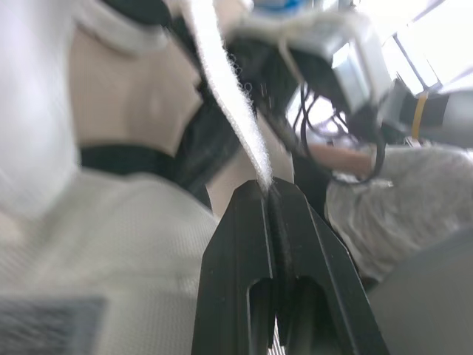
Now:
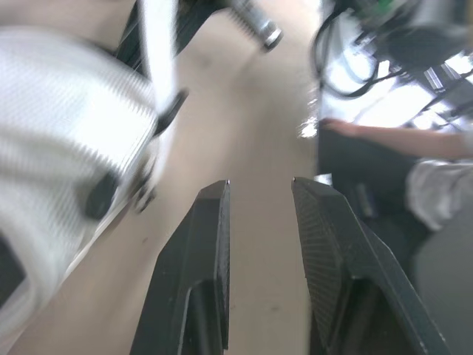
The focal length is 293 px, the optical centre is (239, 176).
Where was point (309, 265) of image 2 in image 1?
on the gripper
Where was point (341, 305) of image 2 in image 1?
on the gripper
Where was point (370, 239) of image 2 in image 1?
on the gripper
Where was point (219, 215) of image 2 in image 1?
on the gripper
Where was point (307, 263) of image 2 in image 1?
on the gripper
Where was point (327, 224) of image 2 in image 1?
on the gripper
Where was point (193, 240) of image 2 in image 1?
on the gripper
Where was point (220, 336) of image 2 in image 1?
on the gripper
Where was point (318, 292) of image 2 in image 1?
on the gripper
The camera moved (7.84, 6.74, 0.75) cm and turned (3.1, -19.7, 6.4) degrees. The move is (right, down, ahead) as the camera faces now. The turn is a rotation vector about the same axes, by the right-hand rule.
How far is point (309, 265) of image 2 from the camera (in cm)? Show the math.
Same point in image 1: it moves with the camera, so can't triangulate
Estimated depth ≈ 7.8 cm
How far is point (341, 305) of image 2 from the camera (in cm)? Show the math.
Same point in image 1: it moves with the camera, so can't triangulate
Estimated depth ≈ 6.1 cm
